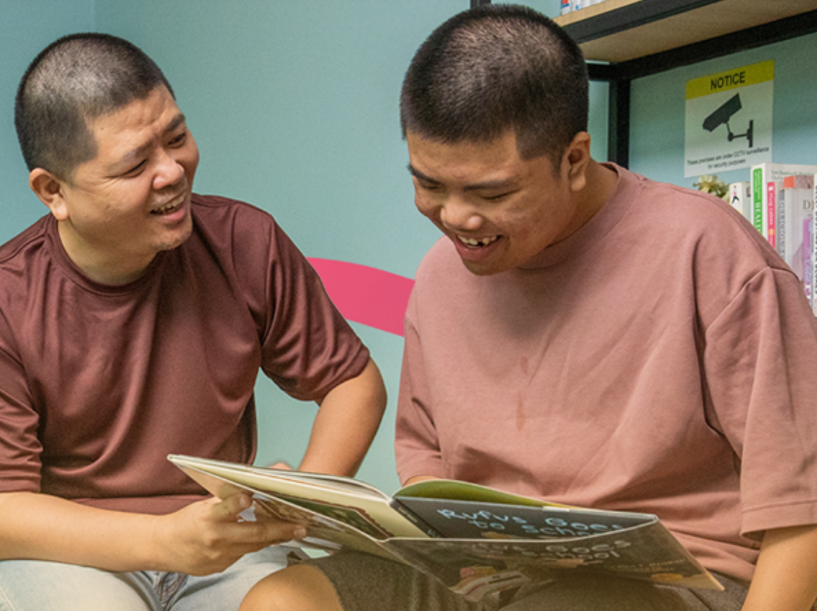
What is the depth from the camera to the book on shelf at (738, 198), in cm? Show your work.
Opposite edges: (747, 181), (749, 220)
Actual size across the view ≈ 6.4 cm
Size in pixels = √((749 − 747)² + (220 − 181)²) = 39 px
Focal length ≈ 890 px
Depth = focal length × actual size / size in pixels = 890 × 6.4 / 39 = 146.1 cm
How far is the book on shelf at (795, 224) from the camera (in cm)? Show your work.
Opposite edges: (807, 174), (805, 286)
Actual size across the view ≈ 17.0 cm
Size in pixels = √((807 − 805)² + (286 − 174)²) = 112 px
Depth = focal length × actual size / size in pixels = 890 × 17.0 / 112 = 135.1 cm
